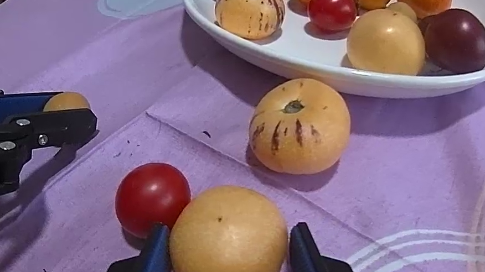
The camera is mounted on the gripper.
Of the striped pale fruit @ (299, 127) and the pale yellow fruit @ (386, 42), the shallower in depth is the striped pale fruit.
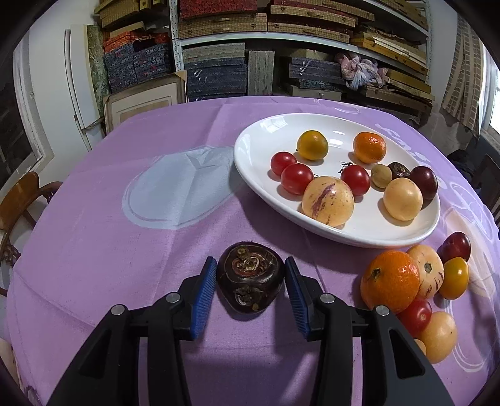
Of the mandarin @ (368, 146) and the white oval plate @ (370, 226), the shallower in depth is the white oval plate.
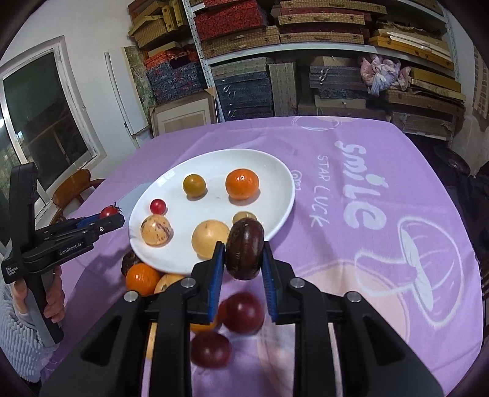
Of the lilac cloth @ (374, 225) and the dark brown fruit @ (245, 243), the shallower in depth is the dark brown fruit.
